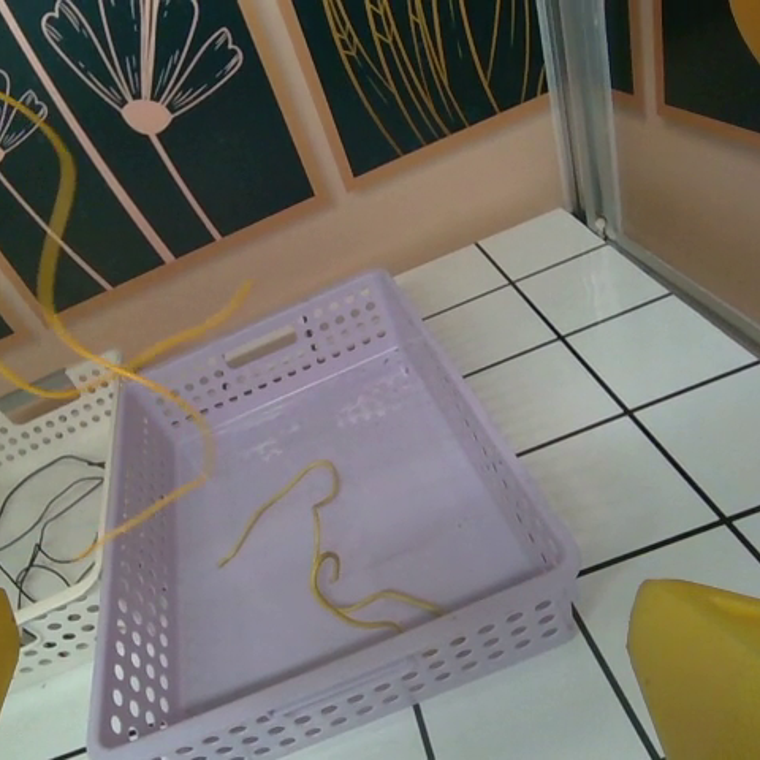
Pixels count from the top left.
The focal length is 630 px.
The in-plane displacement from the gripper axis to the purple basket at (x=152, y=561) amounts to 11.4 centimetres to the left and 24.0 centimetres down.
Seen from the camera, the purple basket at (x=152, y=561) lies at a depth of 44.8 centimetres.
